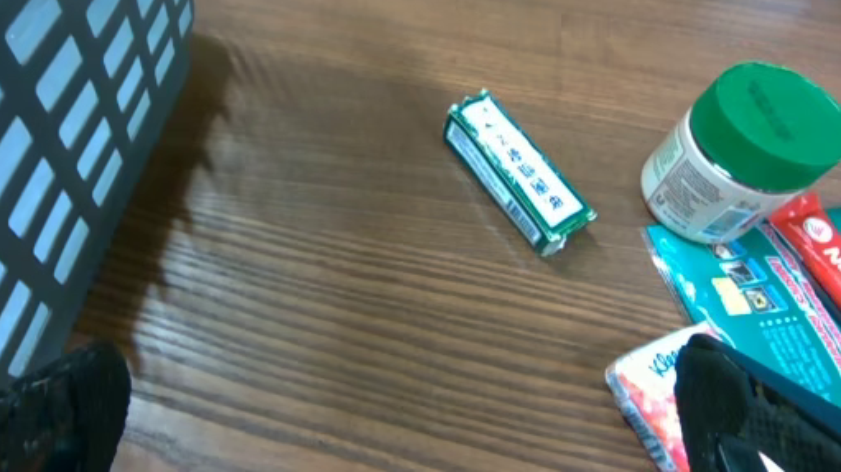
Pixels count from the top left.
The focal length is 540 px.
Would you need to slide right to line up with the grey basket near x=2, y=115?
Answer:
no
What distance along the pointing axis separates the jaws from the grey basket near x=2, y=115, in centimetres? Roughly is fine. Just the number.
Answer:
8
